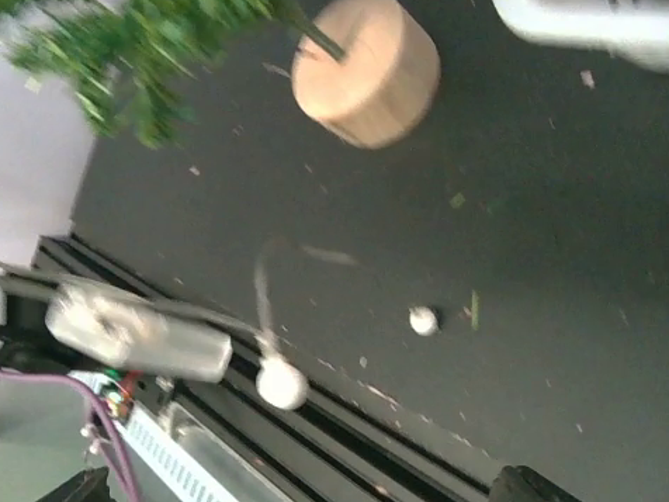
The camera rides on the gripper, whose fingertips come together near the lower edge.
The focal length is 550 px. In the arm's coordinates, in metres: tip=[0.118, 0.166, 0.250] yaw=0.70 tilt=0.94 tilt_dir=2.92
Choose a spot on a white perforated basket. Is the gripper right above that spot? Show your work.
White perforated basket: pixel (662, 28)
Where the gripper would land: (614, 459)
Gap right in the image ≈ 0.057 m
Gap up in the image ≈ 0.155 m
Image right, in the arm's axes = (cos(yaw), sin(yaw)) = (cos(0.70), sin(0.70)) = (0.765, 0.644)
Image up, in the arm's axes = (-sin(yaw), cos(yaw)) = (-0.644, 0.765)
Move = gap right × image right + gap up × image up = 0.057 × (0.765, 0.644) + 0.155 × (-0.644, 0.765) = (-0.056, 0.155) m
Goal = tip + move = (0.118, 0.166) + (-0.056, 0.155) = (0.062, 0.321) m
Distance to move = √((-0.056)² + 0.155²) = 0.165 m
Lined up (within 0.02 m)? 0.165 ≥ 0.02, so no
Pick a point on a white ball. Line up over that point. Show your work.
White ball: pixel (281, 383)
Where the gripper would land: (614, 459)
Gap right in the image ≈ -0.216 m
Gap up in the image ≈ 0.052 m
Image right, in the arm's axes = (cos(yaw), sin(yaw)) = (cos(0.70), sin(0.70)) = (0.765, 0.644)
Image up, in the arm's axes = (-sin(yaw), cos(yaw)) = (-0.644, 0.765)
Move = gap right × image right + gap up × image up = -0.216 × (0.765, 0.644) + 0.052 × (-0.644, 0.765) = (-0.199, -0.099) m
Goal = tip + move = (0.118, 0.166) + (-0.199, -0.099) = (-0.081, 0.067) m
Distance to move = √((-0.199)² + (-0.099)²) = 0.222 m
Already lined up (within 0.02 m)? 0.222 ≥ 0.02, so no
